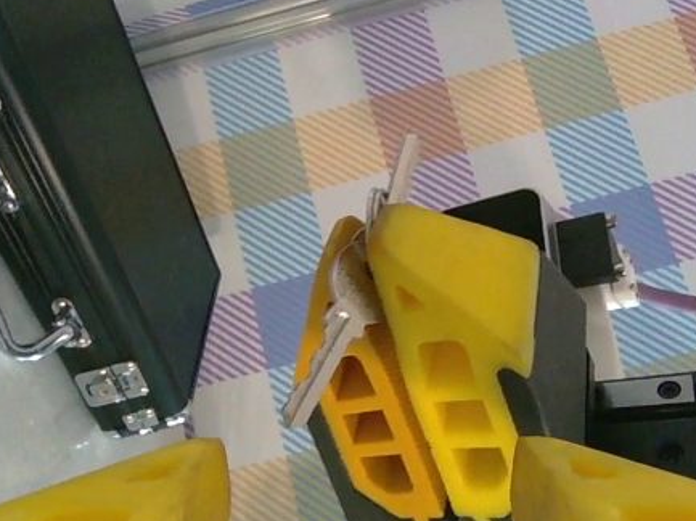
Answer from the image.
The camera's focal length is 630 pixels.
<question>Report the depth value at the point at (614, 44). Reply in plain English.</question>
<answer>Its depth is about 26.9in.</answer>
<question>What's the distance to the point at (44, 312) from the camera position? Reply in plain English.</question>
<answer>That's 15.3in.</answer>
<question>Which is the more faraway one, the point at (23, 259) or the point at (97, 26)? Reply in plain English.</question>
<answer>Farther: the point at (97, 26)</answer>
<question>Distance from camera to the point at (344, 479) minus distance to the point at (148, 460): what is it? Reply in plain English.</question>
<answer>The point at (344, 479) is farther by 2.3in.</answer>
